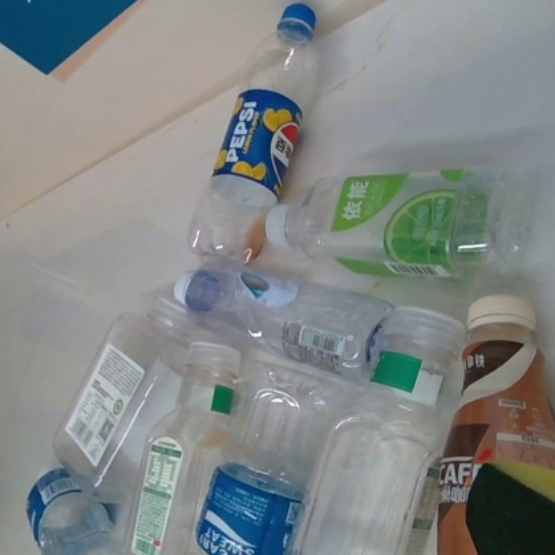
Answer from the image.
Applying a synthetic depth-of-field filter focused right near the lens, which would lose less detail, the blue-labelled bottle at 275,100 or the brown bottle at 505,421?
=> The brown bottle
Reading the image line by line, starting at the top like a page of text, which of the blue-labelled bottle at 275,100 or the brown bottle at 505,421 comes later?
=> The brown bottle
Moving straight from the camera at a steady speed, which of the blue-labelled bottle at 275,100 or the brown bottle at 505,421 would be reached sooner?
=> The brown bottle
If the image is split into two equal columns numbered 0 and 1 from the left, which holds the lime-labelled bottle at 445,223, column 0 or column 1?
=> Column 1
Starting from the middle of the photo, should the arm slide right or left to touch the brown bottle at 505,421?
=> Right
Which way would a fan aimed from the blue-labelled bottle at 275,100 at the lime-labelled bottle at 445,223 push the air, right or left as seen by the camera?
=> Right
